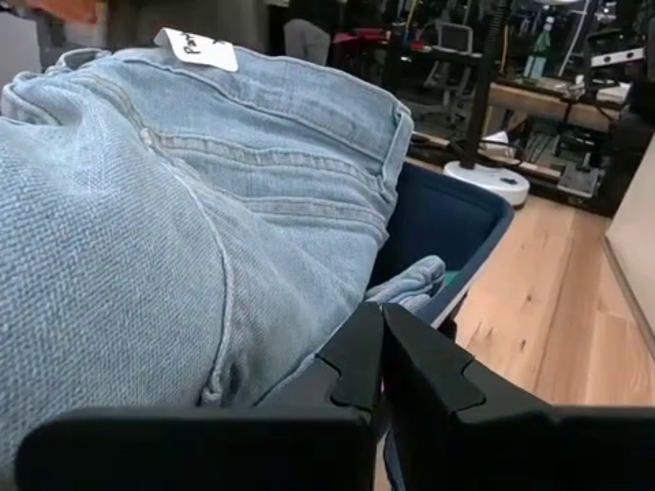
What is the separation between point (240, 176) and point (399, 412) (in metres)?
0.162

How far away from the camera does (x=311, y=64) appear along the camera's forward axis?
272mm

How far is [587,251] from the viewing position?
54.3cm

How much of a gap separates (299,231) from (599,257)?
47.3cm

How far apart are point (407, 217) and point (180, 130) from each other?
0.496 ft

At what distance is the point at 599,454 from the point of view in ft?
0.112

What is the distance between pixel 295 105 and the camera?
0.256 metres

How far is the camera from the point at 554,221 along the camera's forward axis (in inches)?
24.33

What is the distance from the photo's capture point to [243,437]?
1.38 inches

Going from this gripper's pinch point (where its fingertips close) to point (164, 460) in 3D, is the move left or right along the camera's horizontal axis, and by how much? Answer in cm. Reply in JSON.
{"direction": "left", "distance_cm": 2.7}

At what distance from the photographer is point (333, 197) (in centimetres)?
24.1

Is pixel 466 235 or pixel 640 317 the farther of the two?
pixel 640 317

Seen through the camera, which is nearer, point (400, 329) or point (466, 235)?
point (400, 329)

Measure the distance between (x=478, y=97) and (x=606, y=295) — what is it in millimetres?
358

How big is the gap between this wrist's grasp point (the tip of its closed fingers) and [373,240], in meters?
0.139

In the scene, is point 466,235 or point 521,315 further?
point 521,315

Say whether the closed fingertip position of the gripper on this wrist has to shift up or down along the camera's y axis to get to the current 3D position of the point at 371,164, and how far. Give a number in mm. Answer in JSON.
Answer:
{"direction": "up", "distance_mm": 71}

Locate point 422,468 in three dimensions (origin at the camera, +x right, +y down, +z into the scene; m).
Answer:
(0.016, 0.038, 0.074)

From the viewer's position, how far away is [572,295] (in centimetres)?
44.9

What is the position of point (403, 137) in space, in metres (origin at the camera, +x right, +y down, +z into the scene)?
(0.048, -0.068, 0.277)

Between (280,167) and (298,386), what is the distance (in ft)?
0.595

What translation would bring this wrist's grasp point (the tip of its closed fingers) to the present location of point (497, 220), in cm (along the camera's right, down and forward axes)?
(8.7, -3.5, 14.8)

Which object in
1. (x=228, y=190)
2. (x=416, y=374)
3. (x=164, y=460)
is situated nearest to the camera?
(x=164, y=460)

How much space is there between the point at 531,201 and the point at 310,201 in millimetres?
560

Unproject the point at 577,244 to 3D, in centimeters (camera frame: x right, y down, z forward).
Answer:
(32.3, -0.1, 55.7)

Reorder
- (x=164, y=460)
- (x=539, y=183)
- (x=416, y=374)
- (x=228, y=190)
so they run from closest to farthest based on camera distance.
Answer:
(x=164, y=460) → (x=416, y=374) → (x=228, y=190) → (x=539, y=183)

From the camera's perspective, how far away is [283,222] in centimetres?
22.0
